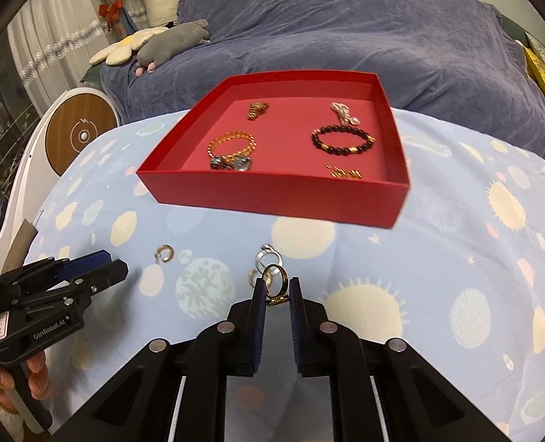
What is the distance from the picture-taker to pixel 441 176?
0.18 meters

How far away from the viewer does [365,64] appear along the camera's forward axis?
54.4 cm

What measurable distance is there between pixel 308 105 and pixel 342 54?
18.99 inches

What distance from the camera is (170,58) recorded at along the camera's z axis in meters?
0.82

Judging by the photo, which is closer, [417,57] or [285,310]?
[285,310]

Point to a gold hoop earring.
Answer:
(165,252)

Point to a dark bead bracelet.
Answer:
(340, 140)

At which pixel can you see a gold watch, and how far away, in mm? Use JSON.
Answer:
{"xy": [258, 109], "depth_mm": 296}

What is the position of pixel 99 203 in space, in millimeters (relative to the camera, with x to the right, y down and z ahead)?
(-256, -27, 260)

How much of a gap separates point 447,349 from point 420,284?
0.182 feet

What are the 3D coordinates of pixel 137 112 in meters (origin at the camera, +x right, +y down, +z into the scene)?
(-0.687, -0.555, 0.900)

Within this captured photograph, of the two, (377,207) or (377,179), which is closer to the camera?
(377,207)

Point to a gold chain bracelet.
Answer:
(232, 144)

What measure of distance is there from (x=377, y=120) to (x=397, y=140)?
12.0 cm

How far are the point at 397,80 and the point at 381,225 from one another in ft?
2.18

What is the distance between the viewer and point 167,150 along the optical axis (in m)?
0.23

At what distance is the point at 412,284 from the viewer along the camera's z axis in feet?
0.45

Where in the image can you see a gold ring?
[275, 278]

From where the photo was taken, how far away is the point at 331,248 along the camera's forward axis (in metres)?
0.17

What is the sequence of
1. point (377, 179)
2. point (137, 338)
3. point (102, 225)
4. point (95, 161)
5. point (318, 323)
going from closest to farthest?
point (318, 323) < point (137, 338) < point (377, 179) < point (102, 225) < point (95, 161)

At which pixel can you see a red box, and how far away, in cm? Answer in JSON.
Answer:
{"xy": [276, 197], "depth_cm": 17.1}

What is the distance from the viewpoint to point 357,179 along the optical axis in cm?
13.5

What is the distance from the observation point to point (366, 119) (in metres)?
0.26
